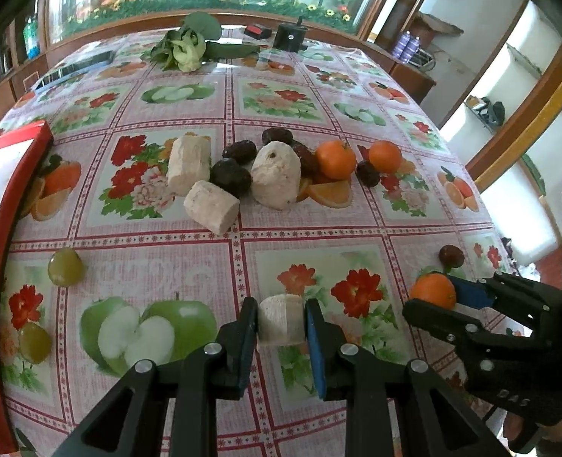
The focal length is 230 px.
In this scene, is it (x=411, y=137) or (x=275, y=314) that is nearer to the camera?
(x=275, y=314)

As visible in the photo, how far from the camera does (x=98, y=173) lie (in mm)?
141

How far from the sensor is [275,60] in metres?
0.33

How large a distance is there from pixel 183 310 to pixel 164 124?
165 mm

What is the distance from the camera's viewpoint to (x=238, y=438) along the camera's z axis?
0.268 ft

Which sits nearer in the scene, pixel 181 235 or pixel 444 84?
pixel 181 235

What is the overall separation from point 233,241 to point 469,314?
0.23 meters

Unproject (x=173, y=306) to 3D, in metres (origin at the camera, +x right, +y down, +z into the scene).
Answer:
(-0.059, 0.042, 0.113)

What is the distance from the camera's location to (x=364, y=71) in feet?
1.32

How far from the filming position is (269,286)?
0.13 m

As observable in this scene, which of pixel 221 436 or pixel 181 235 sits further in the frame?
pixel 181 235

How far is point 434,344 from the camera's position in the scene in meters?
0.14

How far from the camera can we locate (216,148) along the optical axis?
0.589 feet

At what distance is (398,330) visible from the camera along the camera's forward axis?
0.453ft

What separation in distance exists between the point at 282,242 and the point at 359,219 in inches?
2.78

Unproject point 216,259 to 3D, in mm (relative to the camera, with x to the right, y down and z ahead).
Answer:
(-38, 18, 134)

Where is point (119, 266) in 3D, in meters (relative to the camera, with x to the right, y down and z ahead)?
(-0.096, 0.021, 0.114)

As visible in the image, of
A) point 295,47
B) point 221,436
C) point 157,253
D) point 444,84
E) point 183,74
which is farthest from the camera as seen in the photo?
point 444,84

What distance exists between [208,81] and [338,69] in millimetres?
275

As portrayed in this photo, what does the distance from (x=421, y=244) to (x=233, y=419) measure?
20.2 centimetres

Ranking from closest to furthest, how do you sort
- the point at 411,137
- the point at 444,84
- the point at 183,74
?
the point at 183,74 < the point at 411,137 < the point at 444,84

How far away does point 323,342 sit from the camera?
0.263 feet

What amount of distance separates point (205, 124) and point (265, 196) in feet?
0.34
